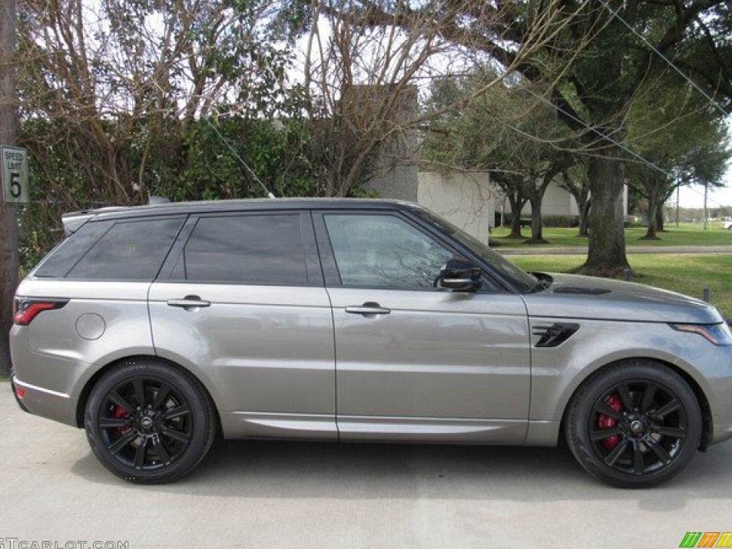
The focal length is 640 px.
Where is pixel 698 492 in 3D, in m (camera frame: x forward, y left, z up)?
(4.03, -2.08, -1.36)

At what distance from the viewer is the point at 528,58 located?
9.00 meters

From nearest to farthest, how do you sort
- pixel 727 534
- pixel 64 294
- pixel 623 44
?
pixel 727 534
pixel 64 294
pixel 623 44

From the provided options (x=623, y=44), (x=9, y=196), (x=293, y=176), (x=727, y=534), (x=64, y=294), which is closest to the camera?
(x=727, y=534)

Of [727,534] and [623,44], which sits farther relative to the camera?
[623,44]

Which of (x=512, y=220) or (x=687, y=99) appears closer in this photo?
(x=687, y=99)

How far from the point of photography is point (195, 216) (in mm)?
4420

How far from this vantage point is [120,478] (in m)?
4.29

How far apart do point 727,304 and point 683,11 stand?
674 centimetres

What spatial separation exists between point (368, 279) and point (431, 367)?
0.68 metres

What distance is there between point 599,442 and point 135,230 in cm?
336

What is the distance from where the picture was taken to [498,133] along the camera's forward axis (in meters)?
9.13

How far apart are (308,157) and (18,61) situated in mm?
3332

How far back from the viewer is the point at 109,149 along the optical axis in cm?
798

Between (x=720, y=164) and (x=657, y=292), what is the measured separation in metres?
46.2

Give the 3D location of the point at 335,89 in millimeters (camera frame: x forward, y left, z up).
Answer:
(7984, 381, 2295)

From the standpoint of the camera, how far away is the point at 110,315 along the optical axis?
13.7 ft

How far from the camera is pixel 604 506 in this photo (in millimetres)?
3841

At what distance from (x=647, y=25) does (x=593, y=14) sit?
332 centimetres

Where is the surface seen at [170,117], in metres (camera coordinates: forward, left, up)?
(7.93, 2.41, 1.93)

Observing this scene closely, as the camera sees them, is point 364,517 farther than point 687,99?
No

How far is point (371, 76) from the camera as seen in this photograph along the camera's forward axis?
25.6 ft

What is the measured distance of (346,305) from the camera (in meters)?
4.02
